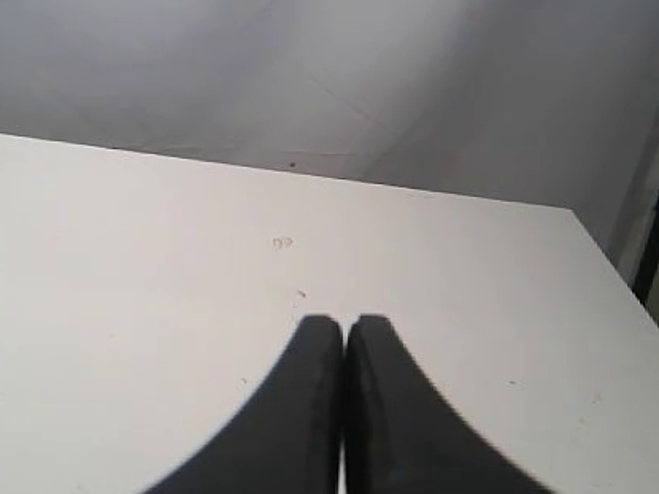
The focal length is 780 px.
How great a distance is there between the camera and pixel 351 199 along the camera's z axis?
2.271ft

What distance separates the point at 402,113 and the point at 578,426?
1.971ft

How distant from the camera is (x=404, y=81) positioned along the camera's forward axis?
97.8cm

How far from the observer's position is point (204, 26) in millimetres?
925

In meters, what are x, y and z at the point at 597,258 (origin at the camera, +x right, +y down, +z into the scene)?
(0.230, 0.009, 0.674)

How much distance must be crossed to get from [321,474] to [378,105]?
0.940 m

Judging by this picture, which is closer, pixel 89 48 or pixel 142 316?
pixel 142 316

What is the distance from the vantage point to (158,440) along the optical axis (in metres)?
0.399

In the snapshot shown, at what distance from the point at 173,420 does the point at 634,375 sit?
0.303 meters

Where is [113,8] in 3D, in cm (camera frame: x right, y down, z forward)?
(-25.3, -28.0, 90.7)

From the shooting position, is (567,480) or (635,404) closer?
(567,480)

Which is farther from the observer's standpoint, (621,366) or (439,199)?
(439,199)

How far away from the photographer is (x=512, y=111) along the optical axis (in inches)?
39.71

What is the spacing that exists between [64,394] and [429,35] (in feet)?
2.250

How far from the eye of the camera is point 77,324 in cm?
46.8

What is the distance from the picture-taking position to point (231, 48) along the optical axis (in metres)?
0.940

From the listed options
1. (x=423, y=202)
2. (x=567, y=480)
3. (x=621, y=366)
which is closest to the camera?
(x=567, y=480)

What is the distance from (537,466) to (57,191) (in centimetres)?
40.0

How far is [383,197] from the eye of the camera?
2.323 ft

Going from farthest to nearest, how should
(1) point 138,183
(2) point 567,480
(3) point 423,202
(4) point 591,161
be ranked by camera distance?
(4) point 591,161, (3) point 423,202, (1) point 138,183, (2) point 567,480

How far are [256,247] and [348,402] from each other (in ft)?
1.600

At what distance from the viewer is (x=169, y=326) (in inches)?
18.98

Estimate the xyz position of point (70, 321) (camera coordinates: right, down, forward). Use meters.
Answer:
(-0.153, 0.044, 0.469)
